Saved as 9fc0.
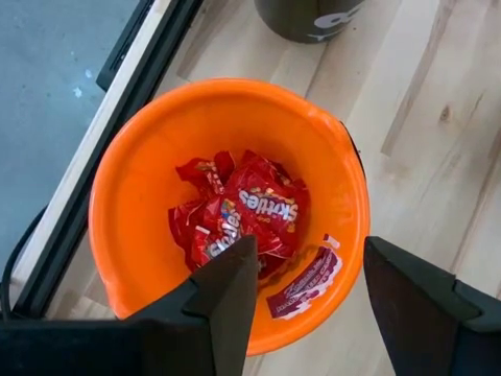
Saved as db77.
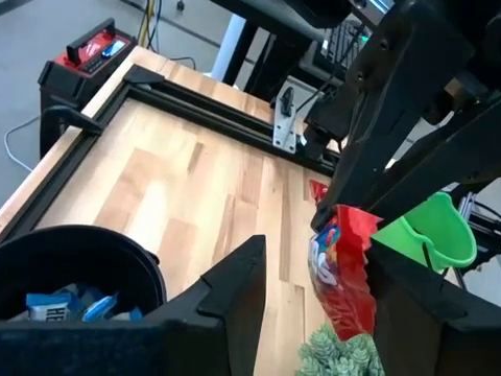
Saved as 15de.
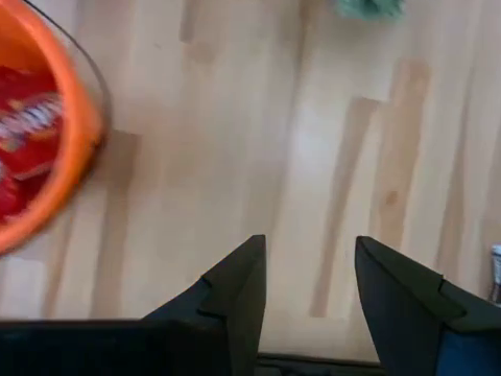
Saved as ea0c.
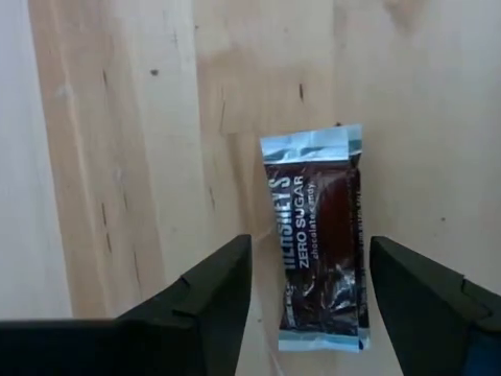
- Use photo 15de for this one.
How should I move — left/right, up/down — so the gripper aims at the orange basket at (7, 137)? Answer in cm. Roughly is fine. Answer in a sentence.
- In the plane at right angles to the fingers, the tool must move to align with the orange basket at (7, 137) by 21 cm left and 1 cm up.
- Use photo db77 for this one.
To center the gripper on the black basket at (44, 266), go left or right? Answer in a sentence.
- Relative to my fingers, the black basket at (44, 266) is on my left.
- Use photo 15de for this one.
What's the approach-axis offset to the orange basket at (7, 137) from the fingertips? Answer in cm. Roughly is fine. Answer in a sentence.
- The along-axis distance from the fingertips to the orange basket at (7, 137) works out to 15 cm.
